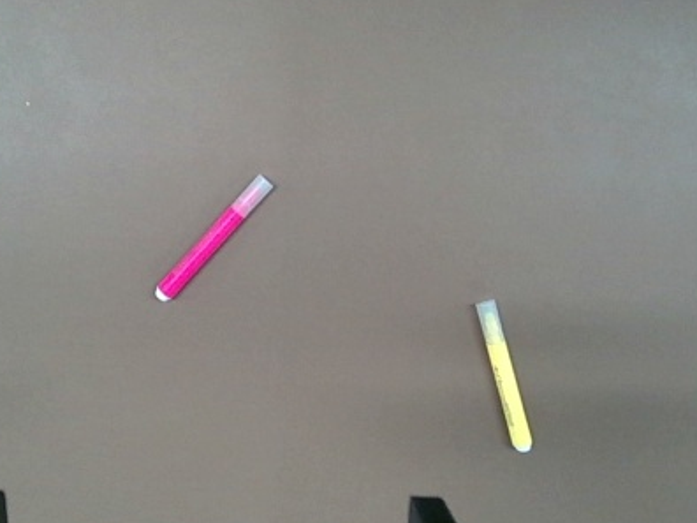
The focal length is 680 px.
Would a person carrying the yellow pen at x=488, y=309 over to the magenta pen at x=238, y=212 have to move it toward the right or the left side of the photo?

left

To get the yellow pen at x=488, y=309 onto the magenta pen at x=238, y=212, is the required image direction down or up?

up

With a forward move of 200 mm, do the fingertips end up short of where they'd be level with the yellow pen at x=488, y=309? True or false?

true

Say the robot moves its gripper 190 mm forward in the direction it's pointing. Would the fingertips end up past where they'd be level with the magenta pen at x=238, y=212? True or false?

false

